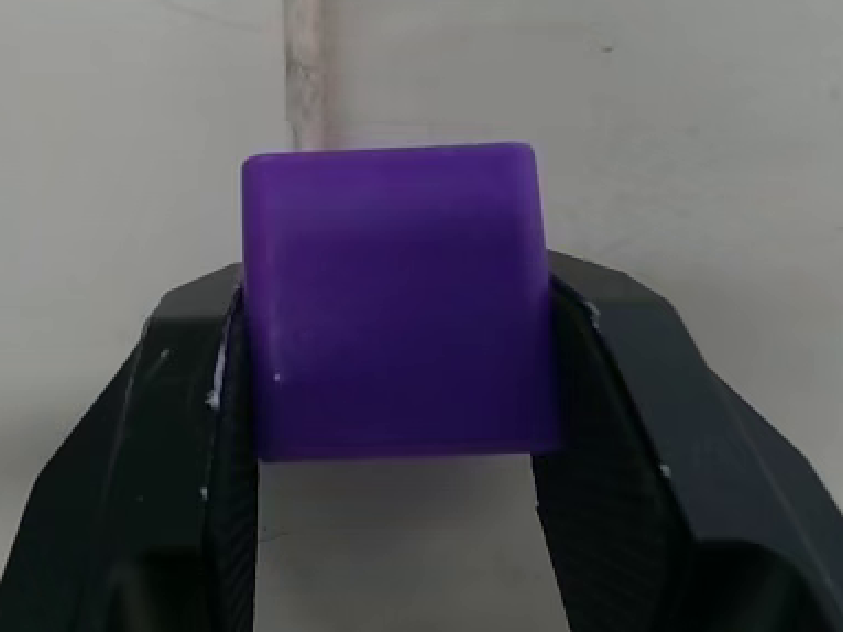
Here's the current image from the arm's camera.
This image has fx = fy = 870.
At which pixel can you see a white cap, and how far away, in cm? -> I can't find the white cap in this picture.
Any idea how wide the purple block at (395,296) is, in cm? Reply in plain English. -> To grasp the purple block at (395,296), the gripper must open about 2.8 centimetres.
